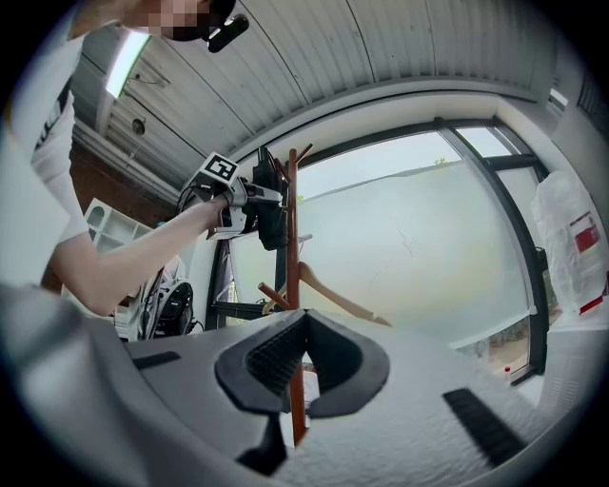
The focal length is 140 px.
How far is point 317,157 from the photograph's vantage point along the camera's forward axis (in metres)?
1.40

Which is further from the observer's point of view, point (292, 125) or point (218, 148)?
point (218, 148)

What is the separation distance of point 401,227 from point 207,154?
2.38 meters

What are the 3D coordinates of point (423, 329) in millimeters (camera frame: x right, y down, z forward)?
(644, 490, 571)

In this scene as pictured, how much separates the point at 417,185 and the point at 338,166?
2.371 feet

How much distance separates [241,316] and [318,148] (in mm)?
1727

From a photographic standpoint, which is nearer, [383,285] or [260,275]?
[383,285]

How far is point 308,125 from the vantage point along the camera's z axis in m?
1.16

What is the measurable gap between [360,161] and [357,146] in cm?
19.7

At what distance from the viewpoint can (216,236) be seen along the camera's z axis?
245mm

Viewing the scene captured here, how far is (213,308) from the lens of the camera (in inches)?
47.19

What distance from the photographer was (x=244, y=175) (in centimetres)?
163.0

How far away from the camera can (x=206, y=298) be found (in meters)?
1.22

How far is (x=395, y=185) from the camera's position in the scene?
3.040ft

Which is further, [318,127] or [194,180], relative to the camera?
[318,127]

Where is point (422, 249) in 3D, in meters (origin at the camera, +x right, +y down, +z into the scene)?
(0.694, 0.060, 0.717)

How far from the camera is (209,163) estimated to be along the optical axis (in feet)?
0.71
